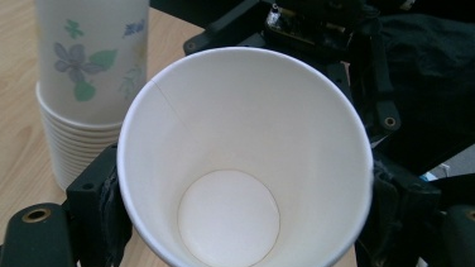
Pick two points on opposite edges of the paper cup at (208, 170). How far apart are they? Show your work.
Actual size: about 7.1 cm
Endpoints: (119, 170), (370, 170)
Apparent size = 370 - 119 = 251 px
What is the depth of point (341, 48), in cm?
15.2
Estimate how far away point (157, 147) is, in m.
0.097
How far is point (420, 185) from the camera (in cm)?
7.0
